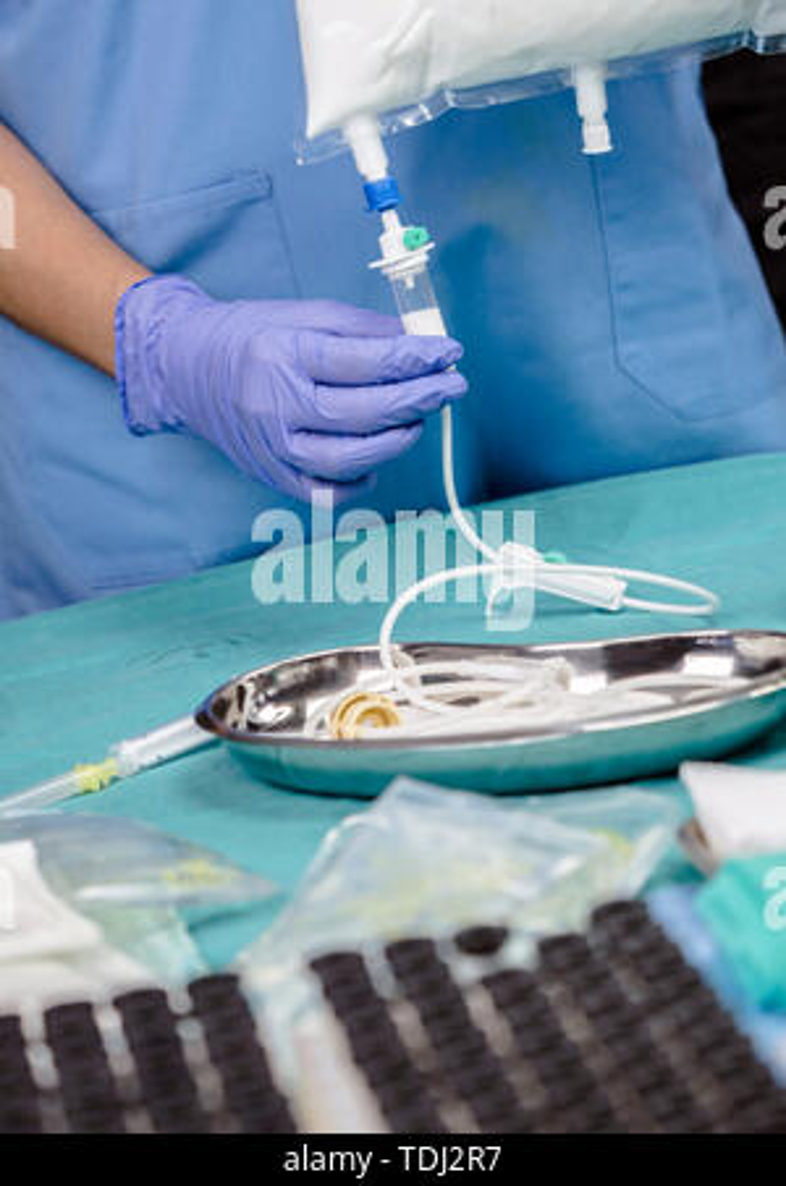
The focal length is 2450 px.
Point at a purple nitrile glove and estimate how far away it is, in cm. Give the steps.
Position in the image: (281, 383)
Endpoints: (119, 349), (459, 396)
Span in pixels = √((459 − 119)² + (396 − 349)²) = 343 px
Real span ≈ 16.3 cm
Distance = focal length × real span / span in pixels = 2450 × 16.3 / 343 = 116.4 cm
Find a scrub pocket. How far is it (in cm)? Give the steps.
Position in the image: (155, 475)
Endpoints: (98, 590), (224, 181)
Span in pixels = √((224 − 98)² + (590 − 181)²) = 428 px
Real span ≈ 23.8 cm
Distance = focal length × real span / span in pixels = 2450 × 23.8 / 428 = 136.2 cm
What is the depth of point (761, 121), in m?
1.751
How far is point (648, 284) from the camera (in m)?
1.377
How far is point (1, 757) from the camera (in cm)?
105.1
